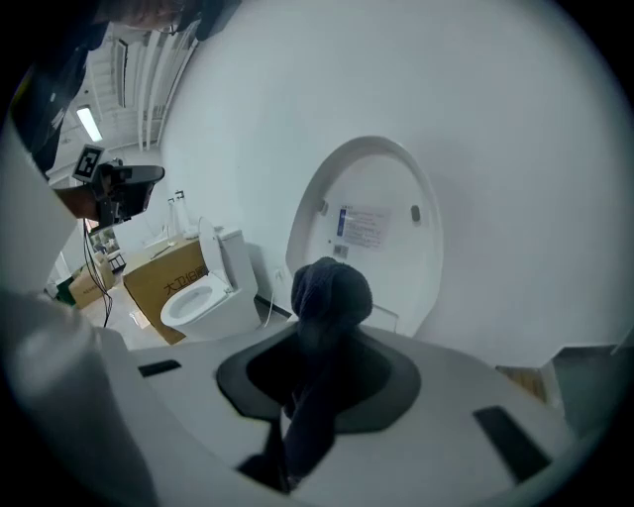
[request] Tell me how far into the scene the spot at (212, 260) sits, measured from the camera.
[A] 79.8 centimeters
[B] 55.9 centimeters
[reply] [A] 79.8 centimeters
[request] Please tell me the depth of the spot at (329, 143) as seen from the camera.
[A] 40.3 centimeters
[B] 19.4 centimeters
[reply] [A] 40.3 centimeters
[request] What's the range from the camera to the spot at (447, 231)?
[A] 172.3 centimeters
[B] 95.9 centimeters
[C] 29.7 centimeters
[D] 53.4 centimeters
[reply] [C] 29.7 centimeters
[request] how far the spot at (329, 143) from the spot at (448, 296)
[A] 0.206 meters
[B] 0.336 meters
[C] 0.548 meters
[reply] [C] 0.548 meters
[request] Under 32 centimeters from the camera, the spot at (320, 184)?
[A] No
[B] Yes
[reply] [A] No
